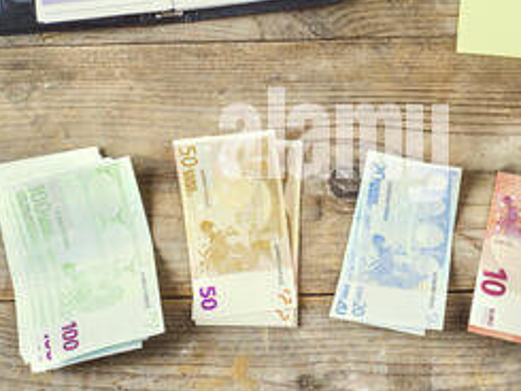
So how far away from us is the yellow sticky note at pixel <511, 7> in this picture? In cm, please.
It's 60.1 cm away.
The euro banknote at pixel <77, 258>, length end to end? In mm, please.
Approximately 157 mm.
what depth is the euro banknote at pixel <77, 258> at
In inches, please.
Around 23.2 in.
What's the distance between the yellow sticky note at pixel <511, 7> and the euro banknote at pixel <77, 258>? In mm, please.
Best guess: 381 mm.
